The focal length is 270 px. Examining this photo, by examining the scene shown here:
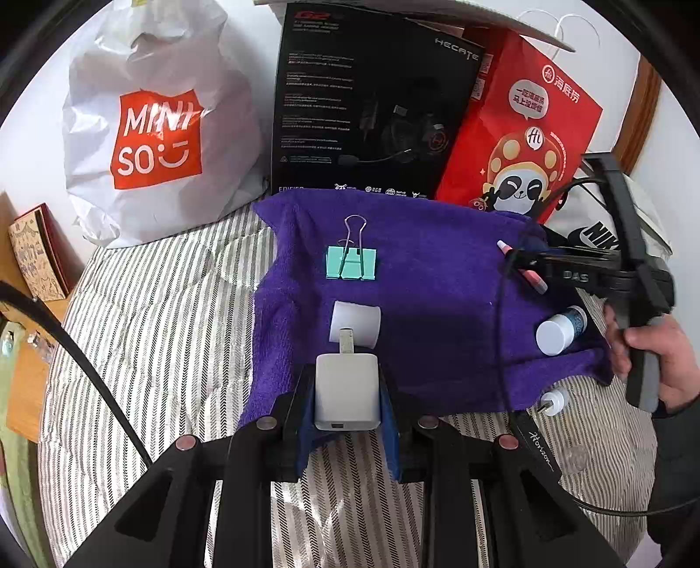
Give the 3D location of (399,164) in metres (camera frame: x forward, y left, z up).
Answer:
(0.279, -0.063, 0.162)

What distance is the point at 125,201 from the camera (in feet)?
0.550

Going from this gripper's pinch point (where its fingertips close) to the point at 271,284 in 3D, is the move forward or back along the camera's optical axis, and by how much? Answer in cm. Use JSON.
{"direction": "forward", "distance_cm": 4.0}

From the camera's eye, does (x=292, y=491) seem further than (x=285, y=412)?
Yes

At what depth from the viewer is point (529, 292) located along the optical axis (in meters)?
0.264

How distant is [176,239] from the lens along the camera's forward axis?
238mm

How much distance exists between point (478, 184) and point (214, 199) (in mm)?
308

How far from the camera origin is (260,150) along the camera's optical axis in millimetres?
243

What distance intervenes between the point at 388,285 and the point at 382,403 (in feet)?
0.479

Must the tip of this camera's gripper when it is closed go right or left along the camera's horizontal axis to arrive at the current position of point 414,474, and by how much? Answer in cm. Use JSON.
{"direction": "right", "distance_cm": 2.0}

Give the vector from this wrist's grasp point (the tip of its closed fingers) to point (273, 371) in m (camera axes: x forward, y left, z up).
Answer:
(0.009, 0.039, -0.002)

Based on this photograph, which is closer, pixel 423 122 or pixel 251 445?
pixel 251 445

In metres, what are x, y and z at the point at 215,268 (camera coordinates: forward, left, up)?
(0.224, 0.119, 0.032)

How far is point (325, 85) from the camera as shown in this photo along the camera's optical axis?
0.194 metres

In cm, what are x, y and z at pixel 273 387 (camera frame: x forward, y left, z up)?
(13.4, 3.8, -4.5)

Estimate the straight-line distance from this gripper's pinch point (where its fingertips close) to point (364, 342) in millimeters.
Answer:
48

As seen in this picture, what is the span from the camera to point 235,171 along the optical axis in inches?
8.87

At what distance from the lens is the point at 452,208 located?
0.281 meters

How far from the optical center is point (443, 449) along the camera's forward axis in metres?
0.064

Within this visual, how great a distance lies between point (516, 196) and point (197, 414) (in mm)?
436

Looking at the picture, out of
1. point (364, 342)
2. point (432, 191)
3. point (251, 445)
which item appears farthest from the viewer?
point (432, 191)

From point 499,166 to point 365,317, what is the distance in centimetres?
27.4

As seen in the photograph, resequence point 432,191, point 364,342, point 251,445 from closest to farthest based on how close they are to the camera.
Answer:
1. point 251,445
2. point 364,342
3. point 432,191

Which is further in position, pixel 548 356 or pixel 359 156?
pixel 359 156

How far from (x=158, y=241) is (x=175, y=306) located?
0.325 feet

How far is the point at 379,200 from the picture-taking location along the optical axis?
0.867 feet

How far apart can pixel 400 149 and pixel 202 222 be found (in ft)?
0.755
